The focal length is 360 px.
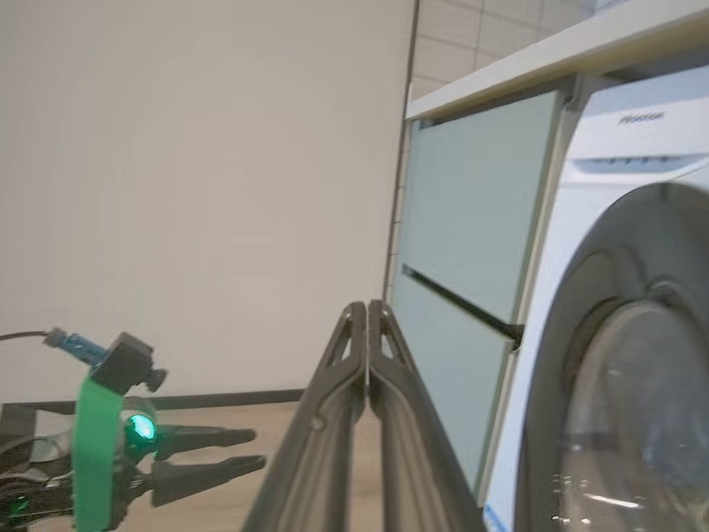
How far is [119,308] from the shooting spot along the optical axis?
1024 millimetres

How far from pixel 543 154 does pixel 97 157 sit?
3.337ft

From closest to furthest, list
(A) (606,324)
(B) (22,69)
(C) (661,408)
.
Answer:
(C) (661,408), (A) (606,324), (B) (22,69)

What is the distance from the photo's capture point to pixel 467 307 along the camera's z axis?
70.8cm

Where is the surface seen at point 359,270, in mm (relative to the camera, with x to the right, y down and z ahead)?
(15, 13, 1150)

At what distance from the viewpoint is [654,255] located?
0.361 metres

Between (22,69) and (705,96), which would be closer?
(705,96)

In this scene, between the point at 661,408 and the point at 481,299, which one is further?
the point at 481,299

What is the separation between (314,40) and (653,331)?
1004 millimetres

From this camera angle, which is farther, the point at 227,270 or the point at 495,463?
the point at 227,270

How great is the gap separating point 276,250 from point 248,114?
383mm

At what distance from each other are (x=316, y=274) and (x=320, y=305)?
0.330 ft

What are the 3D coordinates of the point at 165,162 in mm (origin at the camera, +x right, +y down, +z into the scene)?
(-495, -273, 967)

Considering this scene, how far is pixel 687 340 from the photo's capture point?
344 millimetres

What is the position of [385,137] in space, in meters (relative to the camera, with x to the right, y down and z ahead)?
(0.090, -0.377, 1.064)

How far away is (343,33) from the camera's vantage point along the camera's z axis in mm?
982

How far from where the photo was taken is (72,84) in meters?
0.877

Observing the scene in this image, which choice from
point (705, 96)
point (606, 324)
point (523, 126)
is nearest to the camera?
point (705, 96)

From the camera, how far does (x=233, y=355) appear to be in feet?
3.696

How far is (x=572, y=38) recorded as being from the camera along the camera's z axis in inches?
17.38

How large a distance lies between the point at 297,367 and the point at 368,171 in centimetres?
65.4

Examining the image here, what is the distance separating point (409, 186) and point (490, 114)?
325mm

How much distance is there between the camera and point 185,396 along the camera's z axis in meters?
1.123
